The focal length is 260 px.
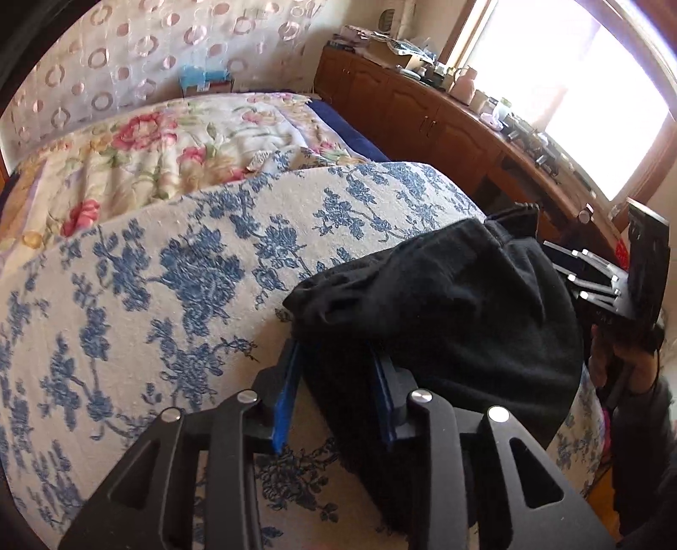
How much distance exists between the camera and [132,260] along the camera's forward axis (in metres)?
0.128

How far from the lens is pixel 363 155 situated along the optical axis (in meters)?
0.819

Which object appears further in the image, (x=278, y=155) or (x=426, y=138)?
(x=426, y=138)

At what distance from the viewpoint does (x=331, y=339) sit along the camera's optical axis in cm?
11.4

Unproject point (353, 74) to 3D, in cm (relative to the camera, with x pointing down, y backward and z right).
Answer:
(-138.3, -133.1, 11.4)

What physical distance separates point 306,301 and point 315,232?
0.070m

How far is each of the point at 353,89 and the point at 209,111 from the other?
107.5cm

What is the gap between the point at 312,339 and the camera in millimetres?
117

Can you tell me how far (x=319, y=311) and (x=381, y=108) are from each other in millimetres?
1615

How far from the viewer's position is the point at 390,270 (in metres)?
0.124

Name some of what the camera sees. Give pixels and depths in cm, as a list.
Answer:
- black garment (444, 305): 11.4 cm
- blue-flowered white cloth (169, 270): 13.3 cm

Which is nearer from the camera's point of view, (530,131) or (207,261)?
(207,261)

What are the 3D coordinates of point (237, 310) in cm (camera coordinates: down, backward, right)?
(1.6, -13.4, -5.4)

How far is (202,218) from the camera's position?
0.160 meters

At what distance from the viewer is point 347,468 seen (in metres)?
0.105

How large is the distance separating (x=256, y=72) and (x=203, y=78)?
405 millimetres

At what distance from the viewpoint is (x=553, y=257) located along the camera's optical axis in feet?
0.717

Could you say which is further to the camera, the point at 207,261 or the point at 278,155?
the point at 278,155
